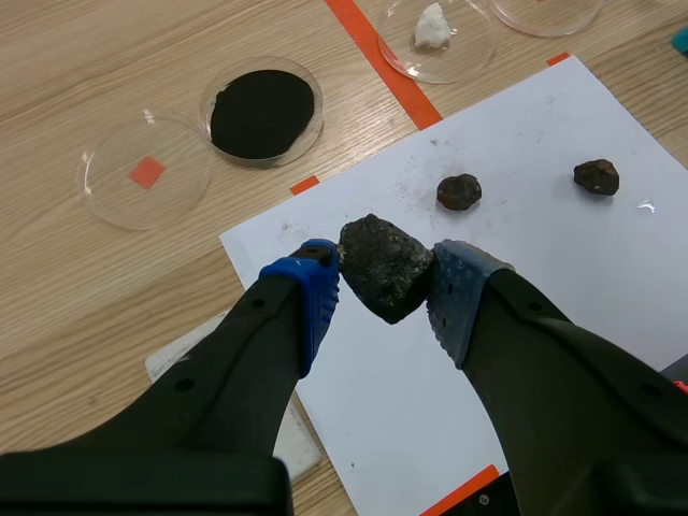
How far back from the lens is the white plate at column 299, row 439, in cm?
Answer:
22.8 cm.
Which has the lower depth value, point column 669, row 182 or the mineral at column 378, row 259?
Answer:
The mineral at column 378, row 259.
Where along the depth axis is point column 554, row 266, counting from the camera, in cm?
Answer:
26.8 cm.
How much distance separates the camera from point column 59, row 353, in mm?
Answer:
259 mm.
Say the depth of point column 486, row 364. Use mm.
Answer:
115 mm.
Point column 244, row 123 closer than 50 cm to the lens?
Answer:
Yes.
